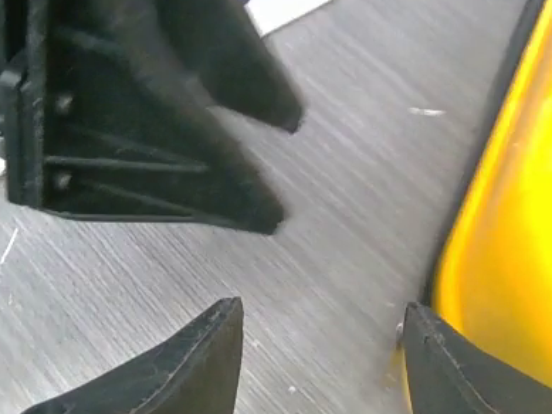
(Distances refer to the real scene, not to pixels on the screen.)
Input: Calculate the distance from the point at (x=396, y=160) to the point at (x=488, y=20). Round it. Use a full sentence.
Output: Measured point to point, the point at (x=396, y=160) and the point at (x=488, y=20) are 14cm apart.
Input: Assess if the point at (x=112, y=74) is at a larger distance from the camera than the point at (x=396, y=160).
Output: no
Input: Where along the depth axis is the point at (x=57, y=331), counting from the camera? Round it. Tell me briefly.
Output: Measured from the camera, the point at (x=57, y=331) is 34cm away.
Input: Need depth of the point at (x=382, y=291) from the camera. Round it. Use a full sentence.
Output: The z-distance from the camera to the point at (x=382, y=291) is 33cm.
Input: Which is at less depth: the point at (x=488, y=20) or the point at (x=362, y=295)? Use a full sentence.
Output: Of the point at (x=488, y=20) and the point at (x=362, y=295), the camera is closer to the point at (x=362, y=295).
